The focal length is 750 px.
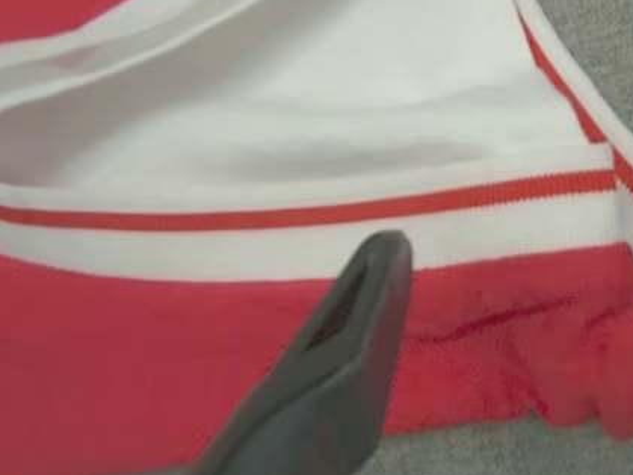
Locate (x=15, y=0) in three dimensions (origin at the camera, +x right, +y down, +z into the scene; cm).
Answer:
(-6.9, -5.6, 19.6)

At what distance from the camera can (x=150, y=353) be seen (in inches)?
6.58

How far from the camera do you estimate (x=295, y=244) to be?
0.474ft

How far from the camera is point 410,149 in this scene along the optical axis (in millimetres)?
136

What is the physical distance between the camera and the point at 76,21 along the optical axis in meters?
0.187

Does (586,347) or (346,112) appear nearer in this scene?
(586,347)

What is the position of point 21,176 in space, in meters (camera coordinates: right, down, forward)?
(-0.057, -0.013, 0.167)

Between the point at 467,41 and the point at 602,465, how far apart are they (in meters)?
0.085

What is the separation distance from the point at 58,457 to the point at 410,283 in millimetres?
111

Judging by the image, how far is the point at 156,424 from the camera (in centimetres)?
17.0

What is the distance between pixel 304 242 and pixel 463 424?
4.6 cm

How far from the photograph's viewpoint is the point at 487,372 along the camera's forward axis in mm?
139

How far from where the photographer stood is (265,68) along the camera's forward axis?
0.507ft

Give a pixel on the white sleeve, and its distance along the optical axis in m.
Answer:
[290,85], 0.153 m

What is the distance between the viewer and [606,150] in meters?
0.119

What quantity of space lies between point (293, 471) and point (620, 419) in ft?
0.241
